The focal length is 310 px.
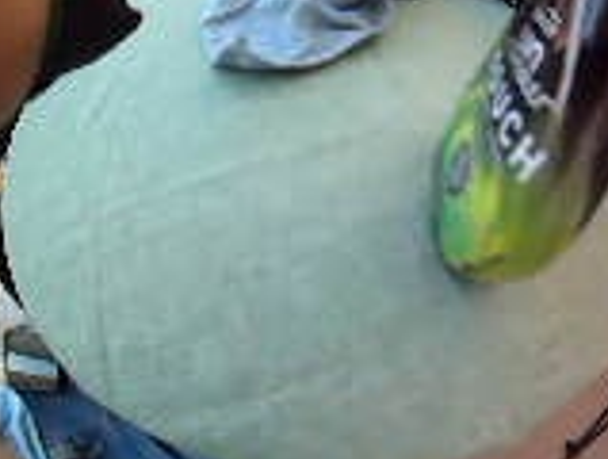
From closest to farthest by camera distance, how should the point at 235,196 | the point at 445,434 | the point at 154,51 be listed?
1. the point at 445,434
2. the point at 235,196
3. the point at 154,51

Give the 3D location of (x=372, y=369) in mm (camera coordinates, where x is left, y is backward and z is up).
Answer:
(-29, -135, -66)

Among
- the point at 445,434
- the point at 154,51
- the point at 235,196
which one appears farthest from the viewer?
the point at 154,51

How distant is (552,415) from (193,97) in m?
0.314

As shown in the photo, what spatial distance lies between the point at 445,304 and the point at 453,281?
0.044 feet

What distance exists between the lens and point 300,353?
141 millimetres

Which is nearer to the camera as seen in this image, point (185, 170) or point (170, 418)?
point (170, 418)

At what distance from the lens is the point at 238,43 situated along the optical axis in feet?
0.723

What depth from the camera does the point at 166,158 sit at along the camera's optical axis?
7.78 inches

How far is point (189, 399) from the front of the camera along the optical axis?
13.4 centimetres

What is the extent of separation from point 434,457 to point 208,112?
24.8 cm

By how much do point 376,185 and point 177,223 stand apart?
0.118 metres

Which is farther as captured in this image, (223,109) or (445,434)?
(223,109)

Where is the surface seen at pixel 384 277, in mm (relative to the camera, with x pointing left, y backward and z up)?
(-40, -153, -24)

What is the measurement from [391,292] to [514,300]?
0.225ft

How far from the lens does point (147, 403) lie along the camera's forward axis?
13.4 cm

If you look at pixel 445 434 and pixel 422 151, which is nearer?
pixel 445 434

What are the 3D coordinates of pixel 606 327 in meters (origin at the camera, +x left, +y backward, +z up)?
(-0.175, -0.122, -0.067)

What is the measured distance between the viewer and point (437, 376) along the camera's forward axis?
130mm

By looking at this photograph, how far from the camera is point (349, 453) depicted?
0.390 feet

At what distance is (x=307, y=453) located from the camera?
12.1 cm

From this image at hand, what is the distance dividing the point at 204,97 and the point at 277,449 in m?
0.229

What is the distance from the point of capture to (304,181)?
0.180 m
